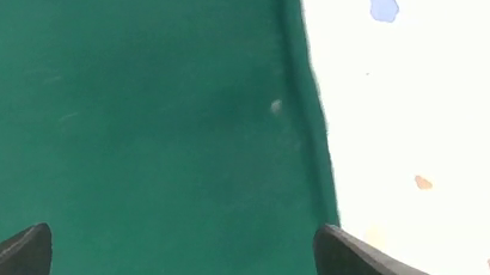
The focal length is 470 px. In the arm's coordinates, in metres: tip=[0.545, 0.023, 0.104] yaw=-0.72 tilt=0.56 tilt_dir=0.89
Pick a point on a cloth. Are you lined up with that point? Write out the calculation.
Cloth: pixel (153, 124)
Going straight down, the gripper lands at: (188, 163)
Offset right in the picture ≈ -0.016 m
Offset up in the picture ≈ 0.019 m
Picture right, in the arm's axes = (cos(yaw), sin(yaw)) = (cos(-0.72), sin(-0.72)) = (0.752, -0.659)
Picture up, in the arm's axes = (-sin(yaw), cos(yaw)) = (0.659, 0.752)
Move = offset right × picture right + offset up × picture up = -0.016 × (0.752, -0.659) + 0.019 × (0.659, 0.752) = (0.000, 0.025) m
Goal = tip + move = (0.545, 0.023) + (0.000, 0.025) = (0.545, 0.048) m
Length of the move = √(0.000² + 0.025²) = 0.025 m
Lined up (within 0.02 m)? 0.025 ≥ 0.02, so no
